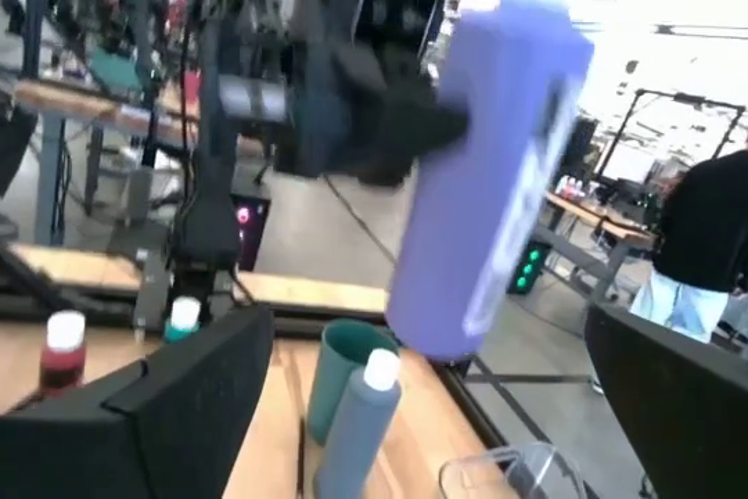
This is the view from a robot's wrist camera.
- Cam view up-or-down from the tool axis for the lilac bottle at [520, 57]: Up.
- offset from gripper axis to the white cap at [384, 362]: 1.9 centimetres to the left / 17.8 centimetres down.
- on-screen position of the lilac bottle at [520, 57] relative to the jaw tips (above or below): Above.
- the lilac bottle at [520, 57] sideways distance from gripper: 2.9 centimetres to the right.
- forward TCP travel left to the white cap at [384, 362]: 23.6 centimetres.
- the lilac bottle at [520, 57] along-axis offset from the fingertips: 5.6 centimetres.
